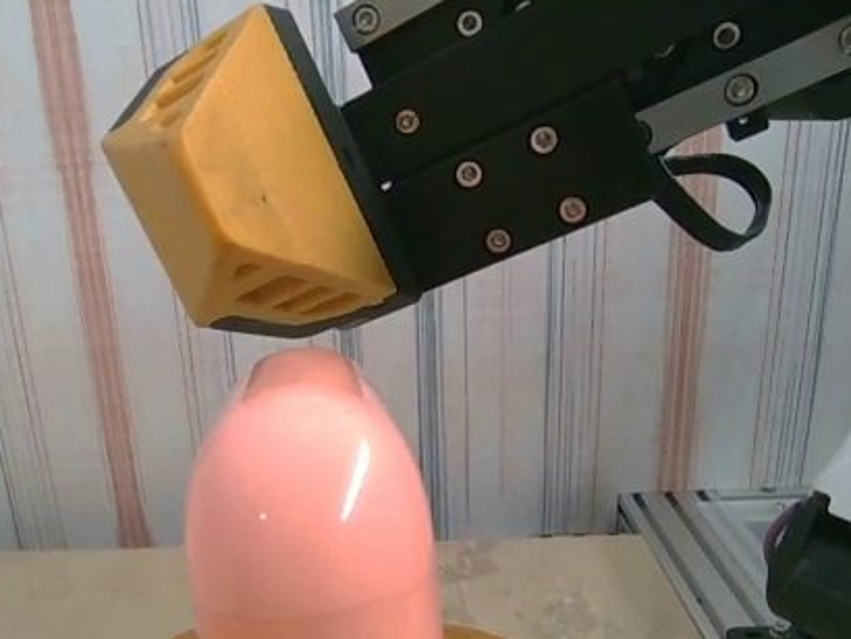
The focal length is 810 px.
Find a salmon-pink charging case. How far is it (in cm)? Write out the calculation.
Location: (310, 523)
Opposite edges: (198, 623), (436, 599)
Apparent size = √((436 − 198)² + (623 − 599)²) = 239 px
Actual size ≈ 1.9 cm
Distance from the camera = focal length × actual size ÷ apparent size = 810 × 1.9 ÷ 239 = 6.4 cm
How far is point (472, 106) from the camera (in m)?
0.162
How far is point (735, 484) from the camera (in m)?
0.760
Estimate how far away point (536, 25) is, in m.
0.154
